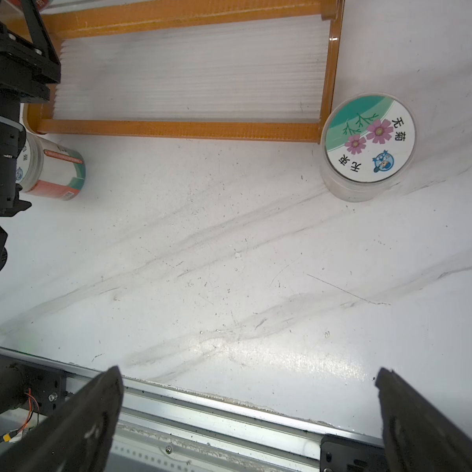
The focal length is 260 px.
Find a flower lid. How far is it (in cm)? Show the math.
Pixel: (369, 130)
Endpoints: (350, 100), (389, 177)
Size in the image = √((389 − 350)² + (177 − 100)²) = 86 px
Actual size ≈ 7.7 cm
Distance from the camera = focal length × actual size ÷ size in the image = 260 × 7.7 ÷ 86 = 23.3 cm
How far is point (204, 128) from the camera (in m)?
0.365
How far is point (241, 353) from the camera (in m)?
0.354
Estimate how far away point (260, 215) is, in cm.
35.7
